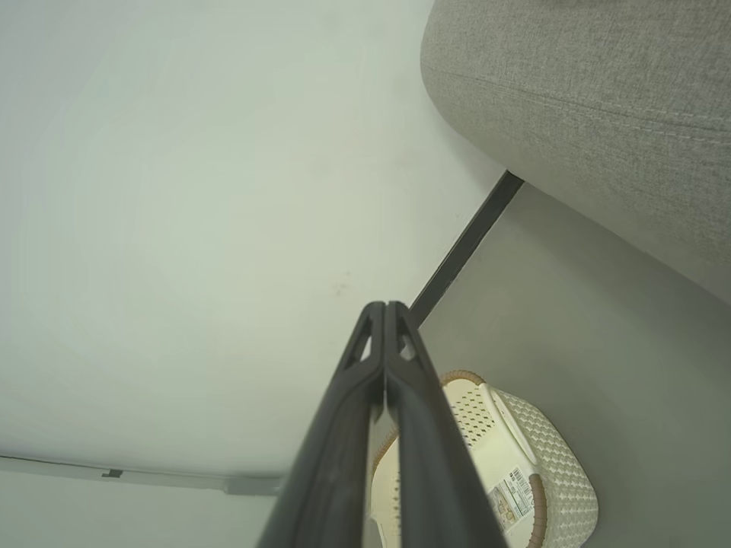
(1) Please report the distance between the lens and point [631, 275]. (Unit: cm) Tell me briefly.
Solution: Measured from the camera, point [631, 275] is 45.3 centimetres away.
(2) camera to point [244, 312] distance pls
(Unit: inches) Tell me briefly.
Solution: In camera coordinates, point [244, 312] has a depth of 28.8 inches.
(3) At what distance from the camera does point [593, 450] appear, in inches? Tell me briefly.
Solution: The z-distance from the camera to point [593, 450] is 16.7 inches.
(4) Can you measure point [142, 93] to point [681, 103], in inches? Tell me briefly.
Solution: The 3D distance between point [142, 93] and point [681, 103] comes to 22.8 inches.
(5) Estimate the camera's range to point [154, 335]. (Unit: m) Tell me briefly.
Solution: The z-distance from the camera to point [154, 335] is 0.725 metres.
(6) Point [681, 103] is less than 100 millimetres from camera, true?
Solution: Nope.
